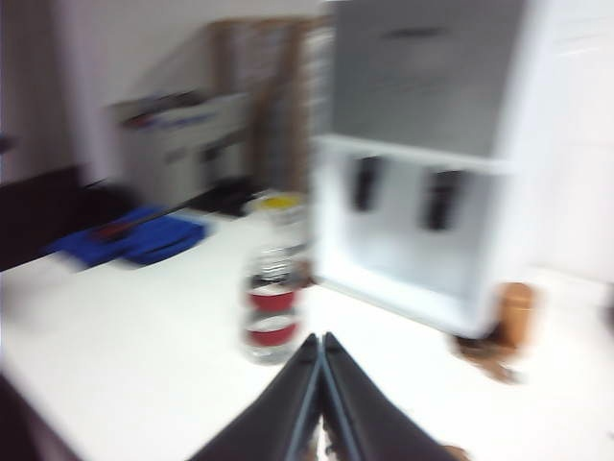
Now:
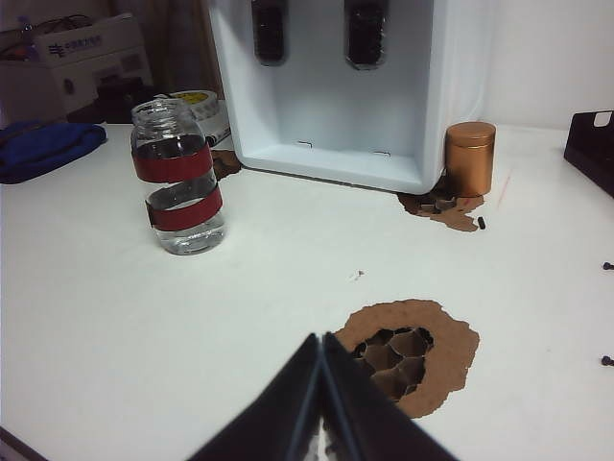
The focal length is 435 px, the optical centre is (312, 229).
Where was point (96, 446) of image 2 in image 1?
out of view
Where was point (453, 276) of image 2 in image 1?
[488, 426]
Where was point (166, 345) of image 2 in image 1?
hidden
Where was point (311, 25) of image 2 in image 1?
[393, 190]
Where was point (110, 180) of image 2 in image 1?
[214, 276]
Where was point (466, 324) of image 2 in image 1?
out of view
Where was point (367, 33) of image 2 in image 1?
[438, 211]
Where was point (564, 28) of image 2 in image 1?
[613, 207]
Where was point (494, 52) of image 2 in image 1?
[549, 215]
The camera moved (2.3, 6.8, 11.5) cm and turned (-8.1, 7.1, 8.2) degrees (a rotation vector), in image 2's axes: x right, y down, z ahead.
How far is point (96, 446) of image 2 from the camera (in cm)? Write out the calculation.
Same point in image 1: out of view, so can't triangulate
Depth: about 25.2 cm
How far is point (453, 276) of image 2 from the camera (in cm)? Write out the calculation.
Same point in image 1: (488, 426)
Lens distortion: small
With the camera's turn undone = (488, 426) rotated by (8.1, -7.1, -8.2) degrees = (441, 329)
Parallax in y = 329 - 276 = 53 px
Pixels from centre = 329 - 229 = 100 px
Depth = (focal length * move down - pixels from centre * move ahead) / parallax = (435 * 6.8 - 100 * 11.5) / 53 = (2958 - 1150) / 53 = 1808 / 53 = 34.1 cm
